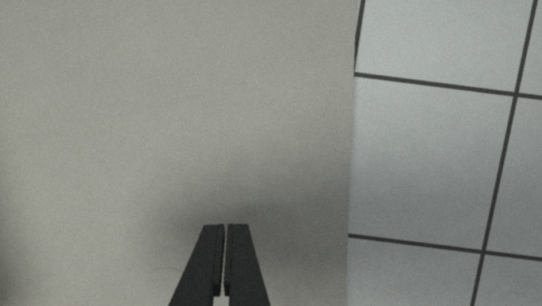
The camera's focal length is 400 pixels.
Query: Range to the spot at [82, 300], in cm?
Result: Roughly 12.9 cm.
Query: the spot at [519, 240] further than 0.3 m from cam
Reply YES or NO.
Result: NO.
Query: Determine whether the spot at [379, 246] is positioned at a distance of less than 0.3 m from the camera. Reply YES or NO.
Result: YES.
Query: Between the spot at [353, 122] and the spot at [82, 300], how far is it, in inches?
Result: Roughly 4.2 in.
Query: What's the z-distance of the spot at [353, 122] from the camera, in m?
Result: Roughly 0.126 m.
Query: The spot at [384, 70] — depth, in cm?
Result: Roughly 12.4 cm.
